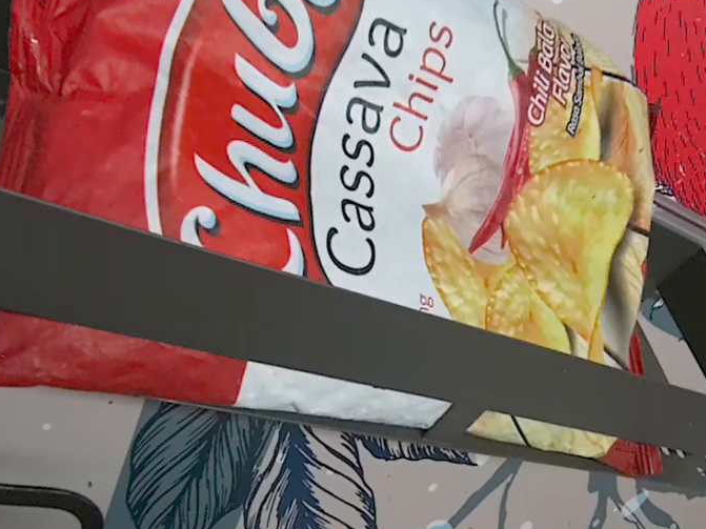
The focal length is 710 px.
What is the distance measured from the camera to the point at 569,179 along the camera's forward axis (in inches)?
11.35

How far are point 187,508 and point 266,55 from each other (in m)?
0.300

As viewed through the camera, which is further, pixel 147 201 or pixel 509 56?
pixel 509 56

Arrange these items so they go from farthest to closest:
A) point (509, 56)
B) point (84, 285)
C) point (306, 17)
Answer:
point (509, 56) → point (306, 17) → point (84, 285)

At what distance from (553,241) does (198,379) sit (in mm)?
156

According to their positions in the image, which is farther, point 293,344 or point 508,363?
point 508,363

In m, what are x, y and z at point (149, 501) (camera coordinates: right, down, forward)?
(-0.123, 0.136, 0.425)

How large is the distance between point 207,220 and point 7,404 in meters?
0.225

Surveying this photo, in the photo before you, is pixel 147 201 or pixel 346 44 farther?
pixel 346 44

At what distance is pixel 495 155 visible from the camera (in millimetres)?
272

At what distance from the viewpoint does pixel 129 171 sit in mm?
204

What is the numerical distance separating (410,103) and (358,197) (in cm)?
3.9

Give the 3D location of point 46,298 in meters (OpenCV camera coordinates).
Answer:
(-0.075, 0.009, 0.180)

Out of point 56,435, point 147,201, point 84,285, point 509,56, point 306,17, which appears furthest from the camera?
point 56,435

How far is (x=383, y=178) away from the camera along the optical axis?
0.822ft

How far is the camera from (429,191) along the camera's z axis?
261 mm

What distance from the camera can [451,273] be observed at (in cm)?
25.1

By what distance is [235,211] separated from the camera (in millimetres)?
213

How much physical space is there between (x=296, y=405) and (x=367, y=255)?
51mm

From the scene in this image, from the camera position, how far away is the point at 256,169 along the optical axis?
0.726 feet

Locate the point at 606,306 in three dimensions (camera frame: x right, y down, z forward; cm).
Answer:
(10.6, 1.7, 29.2)

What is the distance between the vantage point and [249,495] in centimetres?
45.3

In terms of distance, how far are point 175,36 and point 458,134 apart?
0.102 m
